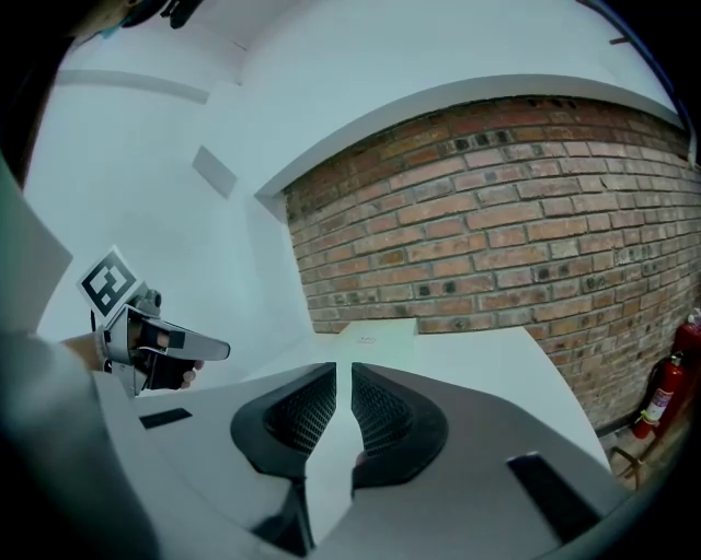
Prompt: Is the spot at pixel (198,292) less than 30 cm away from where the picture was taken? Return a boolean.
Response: False

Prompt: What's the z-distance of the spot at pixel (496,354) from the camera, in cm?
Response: 29.4 cm.

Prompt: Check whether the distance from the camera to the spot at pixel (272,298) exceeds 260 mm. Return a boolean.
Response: True

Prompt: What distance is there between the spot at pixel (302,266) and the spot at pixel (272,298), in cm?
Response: 19.0 cm.

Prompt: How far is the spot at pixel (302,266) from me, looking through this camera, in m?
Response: 0.710 m.

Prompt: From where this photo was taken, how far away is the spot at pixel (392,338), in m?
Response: 0.413 m.

